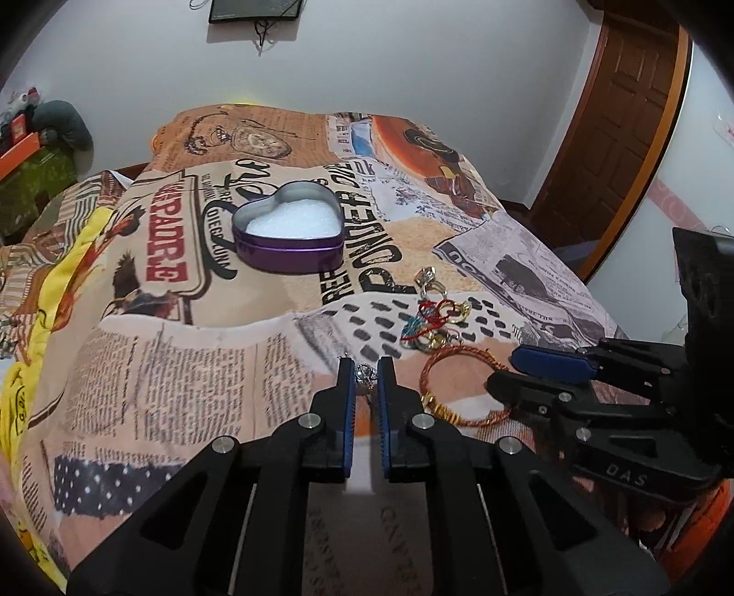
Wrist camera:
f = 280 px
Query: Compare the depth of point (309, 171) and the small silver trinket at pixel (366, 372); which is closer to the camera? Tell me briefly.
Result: The small silver trinket at pixel (366, 372), I think.
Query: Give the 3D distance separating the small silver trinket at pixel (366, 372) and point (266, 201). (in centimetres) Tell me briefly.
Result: My estimate is 18.7 cm.
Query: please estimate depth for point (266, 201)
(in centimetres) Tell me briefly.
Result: Approximately 24.2 cm.
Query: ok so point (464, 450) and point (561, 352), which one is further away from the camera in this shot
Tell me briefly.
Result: Probably point (561, 352).
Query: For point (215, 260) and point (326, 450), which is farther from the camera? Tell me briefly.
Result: I think point (215, 260).
